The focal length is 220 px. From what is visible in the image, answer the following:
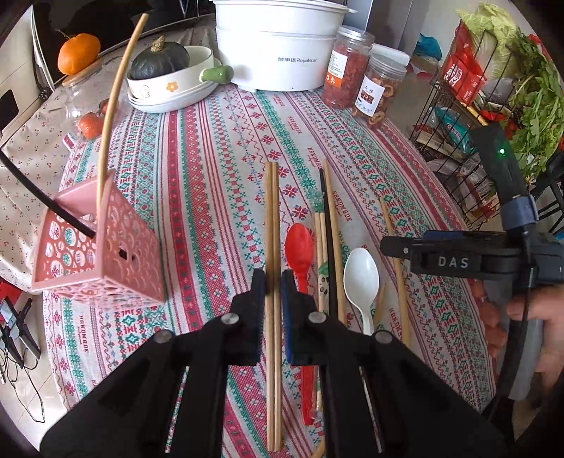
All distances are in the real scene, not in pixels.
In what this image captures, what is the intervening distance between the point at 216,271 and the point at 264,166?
5.09 inches

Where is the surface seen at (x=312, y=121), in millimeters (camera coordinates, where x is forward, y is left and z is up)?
(295, -60, 150)

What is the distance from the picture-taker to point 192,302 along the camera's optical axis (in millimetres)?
169

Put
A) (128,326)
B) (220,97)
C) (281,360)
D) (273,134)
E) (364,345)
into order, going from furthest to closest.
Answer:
(220,97), (273,134), (128,326), (281,360), (364,345)

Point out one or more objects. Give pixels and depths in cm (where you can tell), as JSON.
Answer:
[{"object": "squash", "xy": [160, 60], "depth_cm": 21.9}, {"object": "pink perforated basket", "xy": [102, 243], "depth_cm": 8.9}, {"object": "glass jar", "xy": [85, 106]}, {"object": "white Royalstar cooker", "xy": [279, 46], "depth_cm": 23.5}, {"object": "red spoon", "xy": [299, 247], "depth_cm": 19.3}, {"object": "white spoon", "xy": [361, 278], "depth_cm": 17.7}]

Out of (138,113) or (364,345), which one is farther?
(138,113)

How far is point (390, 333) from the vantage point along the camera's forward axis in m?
0.062

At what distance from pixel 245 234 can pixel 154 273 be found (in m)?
0.092

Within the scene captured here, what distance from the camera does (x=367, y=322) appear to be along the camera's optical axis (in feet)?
0.510

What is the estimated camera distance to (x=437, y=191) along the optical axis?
24.8 centimetres

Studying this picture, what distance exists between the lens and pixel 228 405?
0.127 m

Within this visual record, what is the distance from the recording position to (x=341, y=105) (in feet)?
1.032

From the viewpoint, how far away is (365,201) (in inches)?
9.11

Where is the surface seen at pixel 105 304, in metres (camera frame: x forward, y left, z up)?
(0.131, 0.138, -0.069)

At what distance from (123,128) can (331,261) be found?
1.184ft

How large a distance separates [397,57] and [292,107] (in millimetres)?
311

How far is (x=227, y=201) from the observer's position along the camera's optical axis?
0.219 m

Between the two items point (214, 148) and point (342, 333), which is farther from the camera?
point (214, 148)
